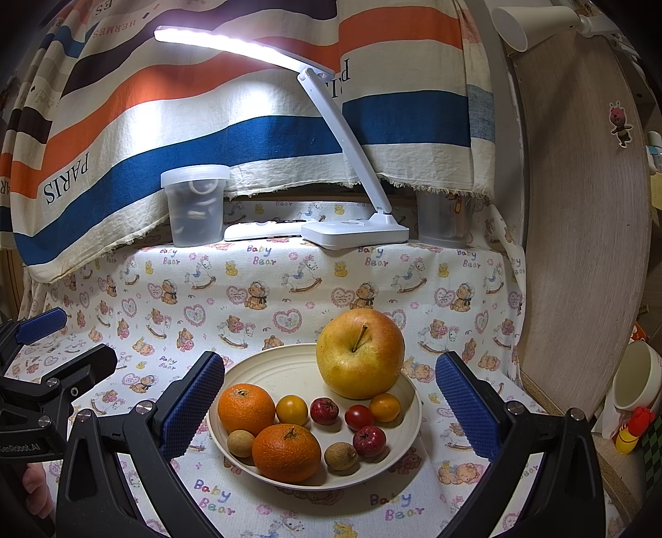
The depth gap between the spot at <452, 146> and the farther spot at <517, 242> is 0.072m.
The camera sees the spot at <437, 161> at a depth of 0.239m.
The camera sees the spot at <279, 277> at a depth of 0.302m.
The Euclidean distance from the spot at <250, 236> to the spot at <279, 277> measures 0.082m.
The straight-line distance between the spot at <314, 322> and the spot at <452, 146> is 0.268m.
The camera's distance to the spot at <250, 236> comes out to 0.336m.
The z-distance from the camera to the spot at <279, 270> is 0.299m.
